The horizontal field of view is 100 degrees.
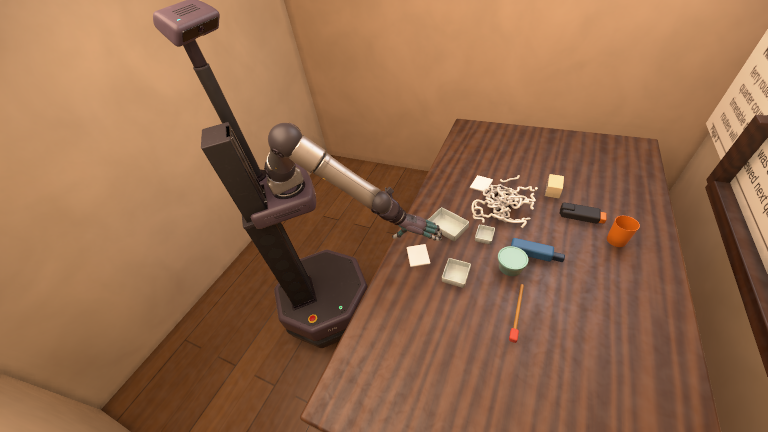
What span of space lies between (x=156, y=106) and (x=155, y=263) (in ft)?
2.859

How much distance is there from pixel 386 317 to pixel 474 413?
38.8 centimetres

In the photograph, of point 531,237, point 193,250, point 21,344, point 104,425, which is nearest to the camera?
point 531,237

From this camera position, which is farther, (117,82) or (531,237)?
(117,82)

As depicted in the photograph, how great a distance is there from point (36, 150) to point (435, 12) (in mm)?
2083

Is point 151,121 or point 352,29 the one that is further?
point 352,29

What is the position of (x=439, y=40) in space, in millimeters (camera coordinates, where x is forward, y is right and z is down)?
(2060, 356, -1124)

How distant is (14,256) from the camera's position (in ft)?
4.293

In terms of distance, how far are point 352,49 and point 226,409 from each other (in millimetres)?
2393

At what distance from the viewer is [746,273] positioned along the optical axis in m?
1.050

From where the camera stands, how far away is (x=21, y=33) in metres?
1.198

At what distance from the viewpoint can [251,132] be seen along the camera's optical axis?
2.284 m

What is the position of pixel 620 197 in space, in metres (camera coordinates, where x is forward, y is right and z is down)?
(1.390, 1.022, -0.080)

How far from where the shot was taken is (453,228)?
1.375 metres

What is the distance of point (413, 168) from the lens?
2902 mm

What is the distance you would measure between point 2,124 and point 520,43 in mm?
2428

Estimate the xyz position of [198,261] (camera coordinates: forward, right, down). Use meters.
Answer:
(2.111, -1.217, 0.299)

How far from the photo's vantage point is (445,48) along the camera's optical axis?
2.079 m

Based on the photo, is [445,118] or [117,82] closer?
[117,82]

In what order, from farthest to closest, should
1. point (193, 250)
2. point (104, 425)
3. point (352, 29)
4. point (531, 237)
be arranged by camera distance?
1. point (352, 29)
2. point (193, 250)
3. point (104, 425)
4. point (531, 237)

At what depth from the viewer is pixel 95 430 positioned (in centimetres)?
132.1

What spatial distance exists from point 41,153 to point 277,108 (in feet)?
4.621

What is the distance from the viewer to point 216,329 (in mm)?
2003
